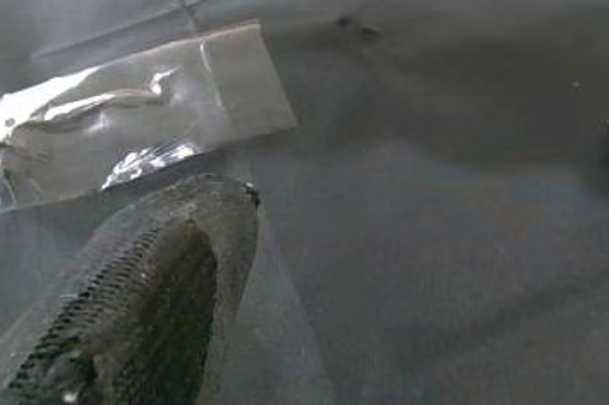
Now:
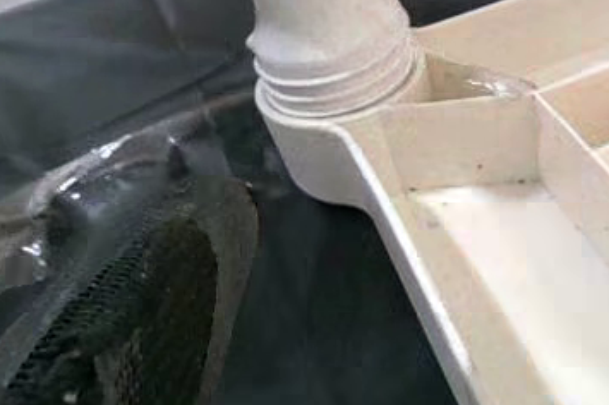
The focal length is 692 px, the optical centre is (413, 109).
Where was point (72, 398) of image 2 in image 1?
on the gripper
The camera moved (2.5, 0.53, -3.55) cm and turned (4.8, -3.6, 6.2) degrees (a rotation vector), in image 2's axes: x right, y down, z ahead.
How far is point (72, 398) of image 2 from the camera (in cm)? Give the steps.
In image 1: it moves with the camera, so can't triangulate
Depth ≈ 6.0 cm
